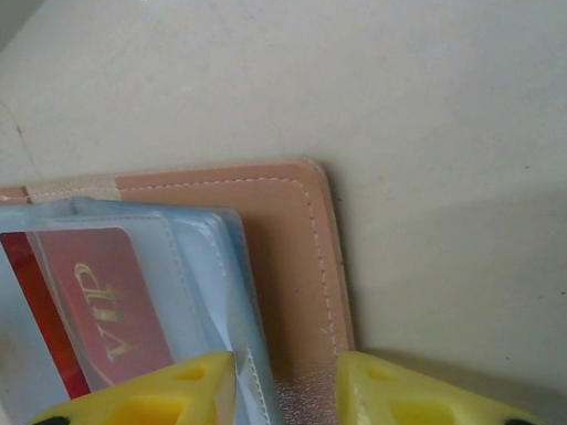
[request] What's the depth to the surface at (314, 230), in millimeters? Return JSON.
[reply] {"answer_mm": 87}
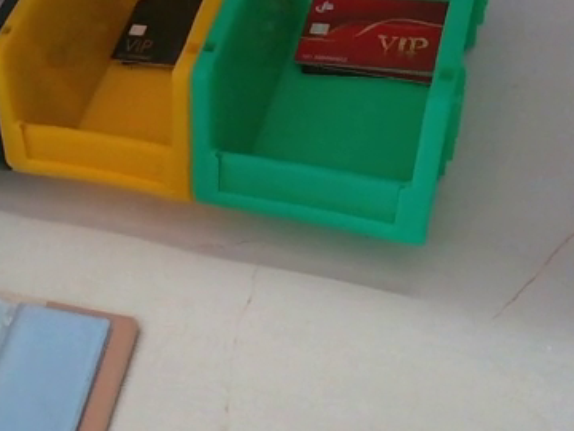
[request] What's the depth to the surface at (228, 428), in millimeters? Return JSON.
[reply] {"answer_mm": 294}
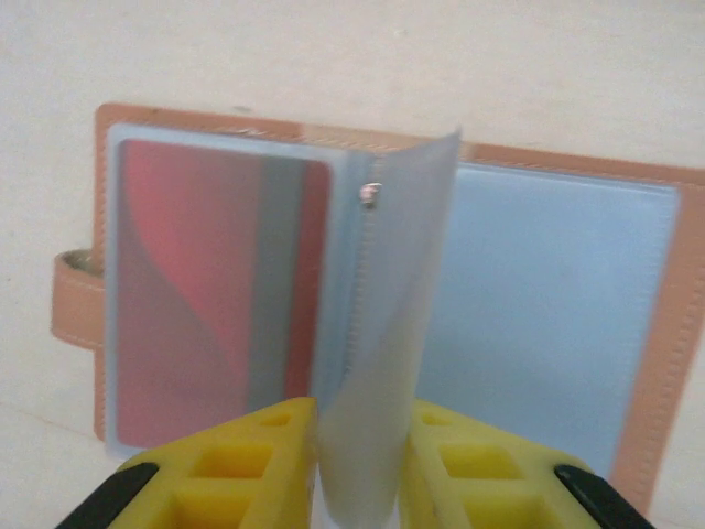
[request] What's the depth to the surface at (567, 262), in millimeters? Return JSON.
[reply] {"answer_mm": 102}
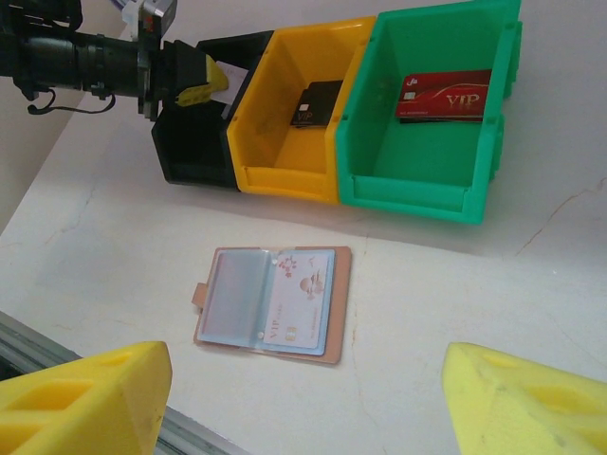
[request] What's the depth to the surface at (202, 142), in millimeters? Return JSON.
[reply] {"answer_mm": 485}
